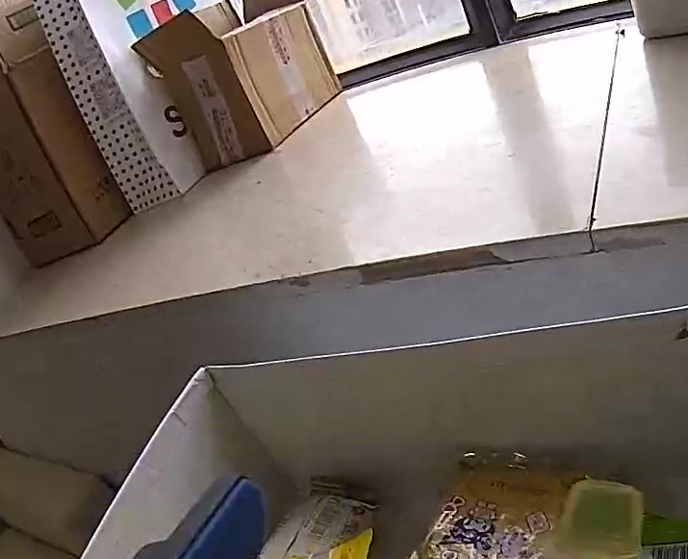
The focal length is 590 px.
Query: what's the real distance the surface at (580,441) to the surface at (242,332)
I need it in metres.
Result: 0.263 meters
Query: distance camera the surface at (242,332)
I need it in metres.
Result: 0.443 meters
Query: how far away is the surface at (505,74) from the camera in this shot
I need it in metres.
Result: 0.602 meters
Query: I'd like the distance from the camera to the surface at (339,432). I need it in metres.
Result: 0.344 meters
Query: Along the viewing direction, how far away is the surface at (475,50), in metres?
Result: 0.769 meters
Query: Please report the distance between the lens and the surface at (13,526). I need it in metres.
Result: 1.050 meters
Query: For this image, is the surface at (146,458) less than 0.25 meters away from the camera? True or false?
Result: False
